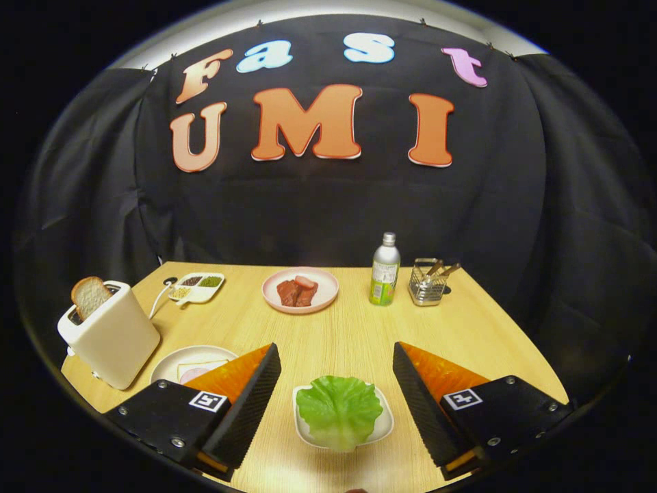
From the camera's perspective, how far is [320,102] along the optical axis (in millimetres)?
580

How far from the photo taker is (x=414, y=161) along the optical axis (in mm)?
636

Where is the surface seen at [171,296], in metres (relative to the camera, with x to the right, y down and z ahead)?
(-0.449, 0.157, 0.509)

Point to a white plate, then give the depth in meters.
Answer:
(171,364), 0.279 meters

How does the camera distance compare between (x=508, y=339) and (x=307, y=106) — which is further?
(x=307, y=106)

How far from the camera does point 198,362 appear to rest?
1.003 feet

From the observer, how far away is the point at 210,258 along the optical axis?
3.070 feet

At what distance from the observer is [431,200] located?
68.4 cm

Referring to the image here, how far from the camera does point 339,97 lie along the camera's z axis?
565 mm

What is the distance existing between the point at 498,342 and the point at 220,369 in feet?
1.660

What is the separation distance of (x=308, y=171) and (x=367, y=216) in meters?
0.264

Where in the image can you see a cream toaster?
(111,335)

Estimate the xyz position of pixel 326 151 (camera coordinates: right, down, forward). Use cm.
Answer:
(-0.8, -34.8, 66.0)

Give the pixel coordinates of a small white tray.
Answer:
(381, 426)

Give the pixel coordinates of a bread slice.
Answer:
[200, 370]

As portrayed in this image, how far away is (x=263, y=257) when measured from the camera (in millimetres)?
871

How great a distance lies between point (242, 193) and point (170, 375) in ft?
2.316

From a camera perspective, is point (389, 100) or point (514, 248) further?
point (514, 248)

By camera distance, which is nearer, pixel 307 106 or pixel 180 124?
pixel 307 106

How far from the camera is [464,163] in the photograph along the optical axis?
604 millimetres

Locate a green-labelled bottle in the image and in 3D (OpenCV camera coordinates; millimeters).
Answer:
[384,269], at (124, 57, 480)

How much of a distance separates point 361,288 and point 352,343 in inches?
8.98
